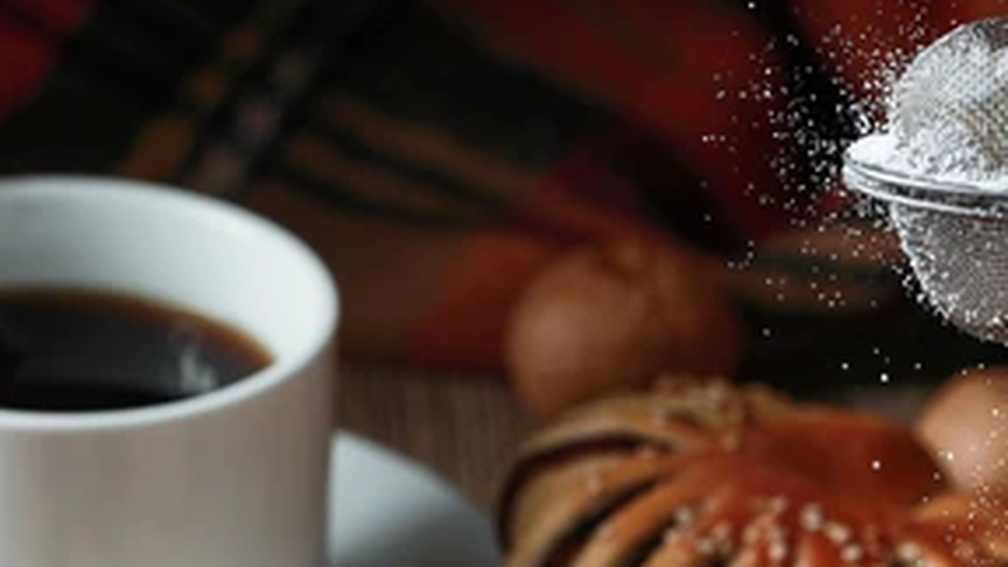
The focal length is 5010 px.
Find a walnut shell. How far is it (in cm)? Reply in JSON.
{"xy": [617, 323], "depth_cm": 88.7}
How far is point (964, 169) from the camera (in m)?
0.65
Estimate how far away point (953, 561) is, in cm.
77.8
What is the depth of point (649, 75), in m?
0.96
